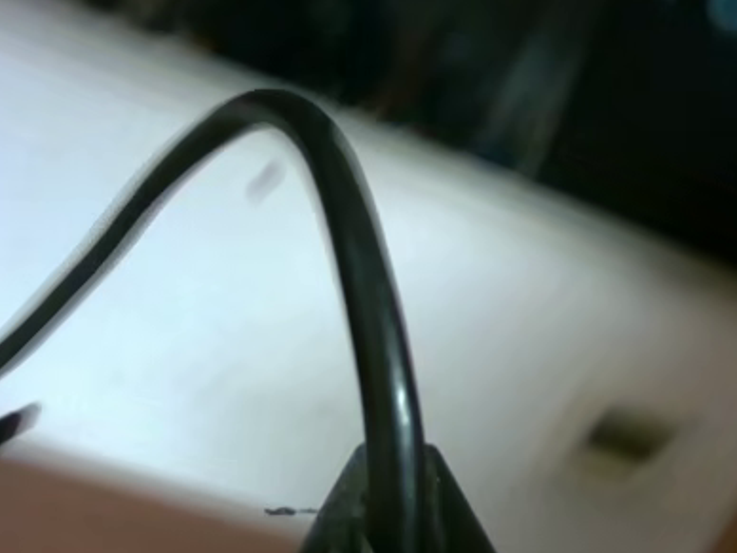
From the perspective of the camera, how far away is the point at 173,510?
588mm

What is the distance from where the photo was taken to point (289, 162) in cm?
50.4

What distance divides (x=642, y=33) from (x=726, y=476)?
1.512 feet

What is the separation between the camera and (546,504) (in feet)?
2.15

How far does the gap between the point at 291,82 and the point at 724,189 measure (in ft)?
1.37

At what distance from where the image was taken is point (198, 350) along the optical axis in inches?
22.79

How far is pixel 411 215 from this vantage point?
52.3cm

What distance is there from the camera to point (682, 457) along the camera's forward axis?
0.62 m

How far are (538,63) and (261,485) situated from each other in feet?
1.61

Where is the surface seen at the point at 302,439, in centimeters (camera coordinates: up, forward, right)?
(-16.1, 62.1, -6.4)

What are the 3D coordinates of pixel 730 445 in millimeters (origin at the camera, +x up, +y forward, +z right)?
(-174, 619, 373)

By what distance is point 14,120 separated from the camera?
0.49m

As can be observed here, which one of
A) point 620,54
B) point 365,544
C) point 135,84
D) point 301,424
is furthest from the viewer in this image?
point 301,424

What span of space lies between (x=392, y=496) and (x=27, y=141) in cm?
52.4

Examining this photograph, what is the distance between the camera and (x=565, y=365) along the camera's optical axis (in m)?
0.58

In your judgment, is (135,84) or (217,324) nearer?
(135,84)

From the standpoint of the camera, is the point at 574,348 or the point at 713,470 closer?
the point at 574,348

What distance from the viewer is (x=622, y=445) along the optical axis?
616 millimetres

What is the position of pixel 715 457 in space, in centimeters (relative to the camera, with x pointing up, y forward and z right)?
(-18.7, 62.4, 35.9)

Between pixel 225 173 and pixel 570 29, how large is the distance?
317 millimetres

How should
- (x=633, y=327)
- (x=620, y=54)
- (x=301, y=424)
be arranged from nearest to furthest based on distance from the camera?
(x=620, y=54), (x=633, y=327), (x=301, y=424)

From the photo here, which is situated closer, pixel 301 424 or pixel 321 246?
pixel 321 246
